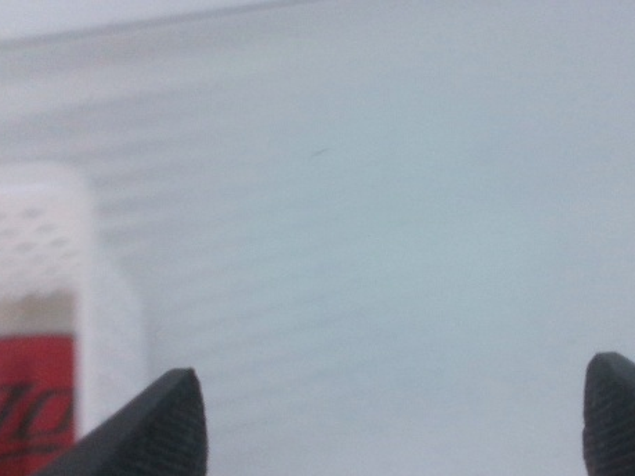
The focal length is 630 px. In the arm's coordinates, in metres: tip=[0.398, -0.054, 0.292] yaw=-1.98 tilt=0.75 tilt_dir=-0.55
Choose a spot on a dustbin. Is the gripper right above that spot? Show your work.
Dustbin: pixel (20, 237)
Spot straight below the gripper: (337, 469)
Gap right in the picture ≈ -0.148 m
Gap up in the picture ≈ 0.098 m
Picture right, in the arm's axes = (cos(yaw), sin(yaw)) = (cos(-1.98), sin(-1.98)) = (-0.398, -0.917)
Picture up, in the arm's axes = (-sin(yaw), cos(yaw)) = (0.917, -0.398)
Move = gap right × picture right + gap up × picture up = -0.148 × (-0.398, -0.917) + 0.098 × (0.917, -0.398) = (0.149, 0.097) m
New position = tip + move = (0.398, -0.054) + (0.149, 0.097) = (0.547, 0.043) m
Distance to move = √(0.149² + 0.097²) = 0.178 m
Lined up (within 0.02 m)? 0.178 ≥ 0.02, so no
